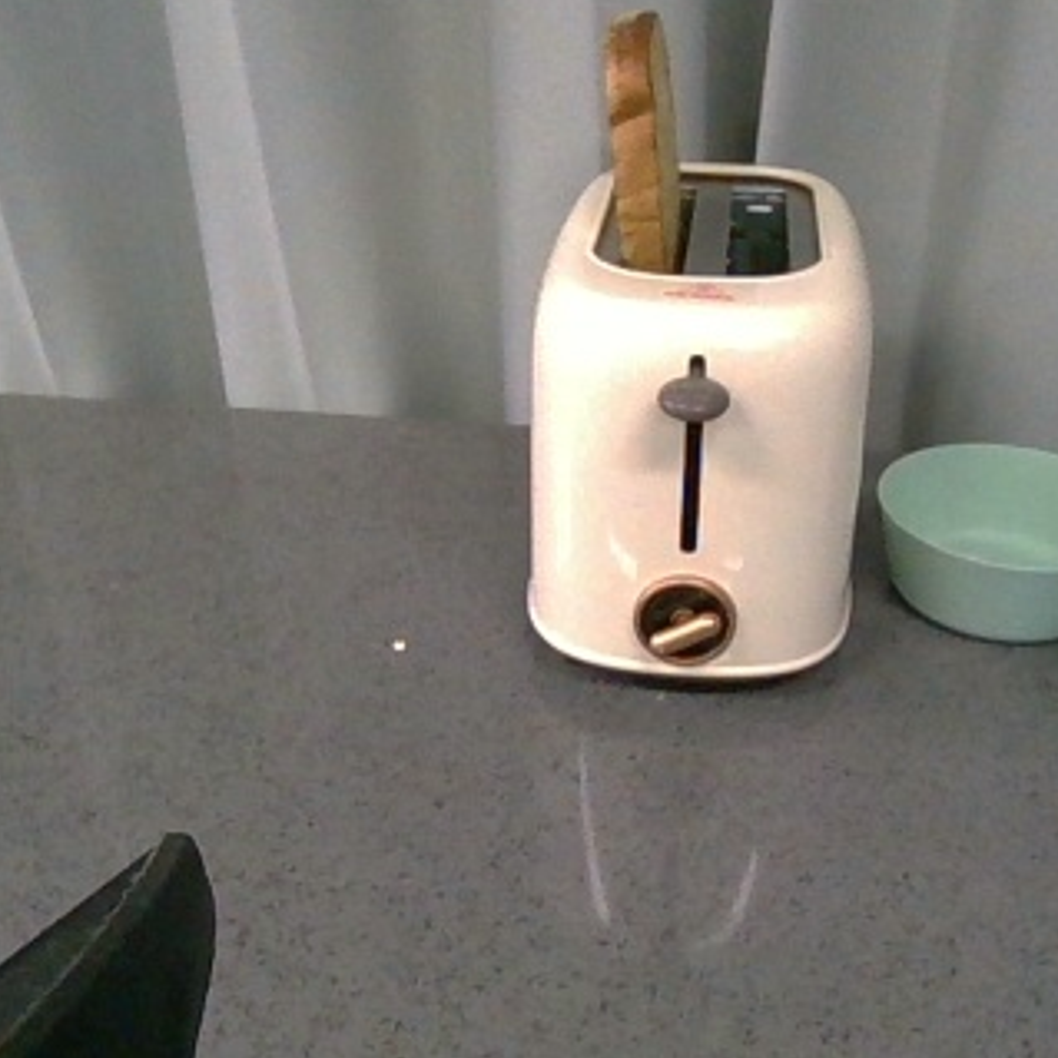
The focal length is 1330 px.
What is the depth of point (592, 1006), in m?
0.40
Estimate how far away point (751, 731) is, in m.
0.52
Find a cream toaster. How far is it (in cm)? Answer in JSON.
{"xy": [694, 393], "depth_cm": 44.8}
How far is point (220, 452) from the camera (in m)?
0.75
